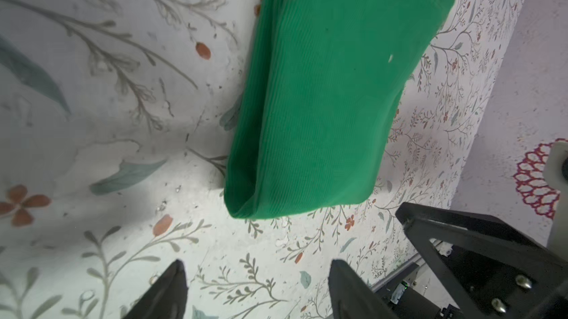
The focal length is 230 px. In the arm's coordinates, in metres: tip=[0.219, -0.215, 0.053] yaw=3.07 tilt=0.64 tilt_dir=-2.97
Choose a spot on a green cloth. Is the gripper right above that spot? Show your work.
Green cloth: pixel (357, 3)
Spot straight below the gripper: (209, 213)
Gap right in the image ~ 0.083 m
Gap up in the image ~ 0.108 m
Image right, in the arm's axes = (cos(yaw), sin(yaw)) = (cos(3.07), sin(3.07)) = (-0.997, 0.072)
Image up, in the arm's axes = (-sin(yaw), cos(yaw)) = (-0.072, -0.997)
Move = gap right * image right + gap up * image up = 0.083 * (-0.997, 0.072) + 0.108 * (-0.072, -0.997) = (-0.091, -0.102) m
Goal = tip + move = (0.219, -0.215) + (-0.091, -0.102) = (0.128, -0.317) m
Length of the move = sqrt((-0.091)**2 + (-0.102)**2) = 0.137 m
Lined up (within 0.02 m)? 0.137 >= 0.02, so no
